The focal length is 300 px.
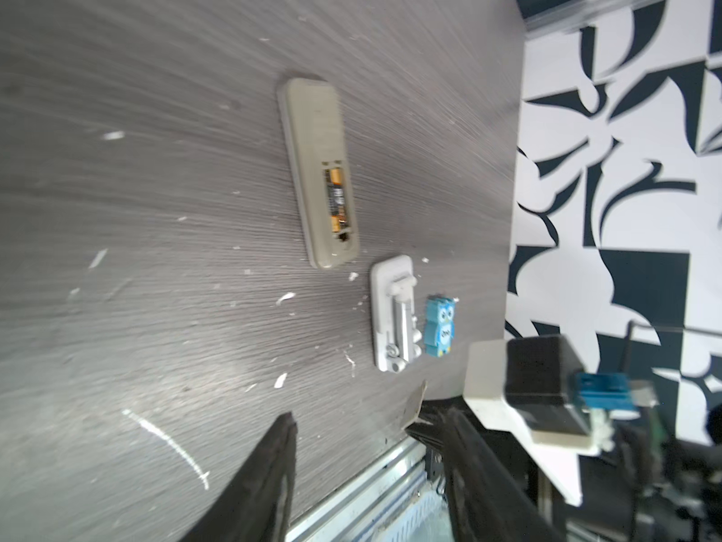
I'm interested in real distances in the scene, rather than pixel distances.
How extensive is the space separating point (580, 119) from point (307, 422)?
30.54 inches

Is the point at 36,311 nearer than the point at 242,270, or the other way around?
the point at 36,311

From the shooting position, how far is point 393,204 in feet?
1.088

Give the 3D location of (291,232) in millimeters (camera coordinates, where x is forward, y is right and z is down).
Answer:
(237, -53, -28)

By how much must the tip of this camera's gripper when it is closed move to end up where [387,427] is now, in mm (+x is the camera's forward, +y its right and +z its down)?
(263, 31, 123)

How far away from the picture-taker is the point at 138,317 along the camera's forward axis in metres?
0.168

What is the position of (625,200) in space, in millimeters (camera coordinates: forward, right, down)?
(591, 533, -133)

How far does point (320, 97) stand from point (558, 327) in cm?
69.7

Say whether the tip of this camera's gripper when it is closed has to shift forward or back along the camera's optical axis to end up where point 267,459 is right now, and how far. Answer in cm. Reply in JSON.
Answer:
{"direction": "back", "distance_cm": 2.2}

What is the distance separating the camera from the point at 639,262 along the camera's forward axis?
0.581 metres

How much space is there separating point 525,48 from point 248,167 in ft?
2.684

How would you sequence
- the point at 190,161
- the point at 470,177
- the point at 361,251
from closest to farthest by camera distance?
1. the point at 190,161
2. the point at 361,251
3. the point at 470,177

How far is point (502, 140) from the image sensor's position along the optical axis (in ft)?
1.901

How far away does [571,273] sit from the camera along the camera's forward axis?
2.146ft

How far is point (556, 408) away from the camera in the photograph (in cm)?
12.1

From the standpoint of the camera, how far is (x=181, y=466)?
19.2cm

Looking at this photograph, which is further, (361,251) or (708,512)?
(361,251)

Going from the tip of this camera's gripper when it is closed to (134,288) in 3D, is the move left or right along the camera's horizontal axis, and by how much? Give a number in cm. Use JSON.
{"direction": "left", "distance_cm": 12.2}

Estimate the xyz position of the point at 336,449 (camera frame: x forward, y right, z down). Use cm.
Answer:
(29.6, -2.2, 15.8)

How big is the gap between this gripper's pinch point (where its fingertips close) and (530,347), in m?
0.088

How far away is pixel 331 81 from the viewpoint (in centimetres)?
25.3

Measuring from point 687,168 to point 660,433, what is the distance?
2.036 ft

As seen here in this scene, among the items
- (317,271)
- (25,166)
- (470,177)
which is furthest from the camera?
(470,177)

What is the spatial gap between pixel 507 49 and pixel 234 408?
0.708 meters

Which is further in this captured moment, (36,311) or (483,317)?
(483,317)

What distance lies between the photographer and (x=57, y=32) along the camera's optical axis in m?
0.134

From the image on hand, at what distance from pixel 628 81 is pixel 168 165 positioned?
82.7 centimetres
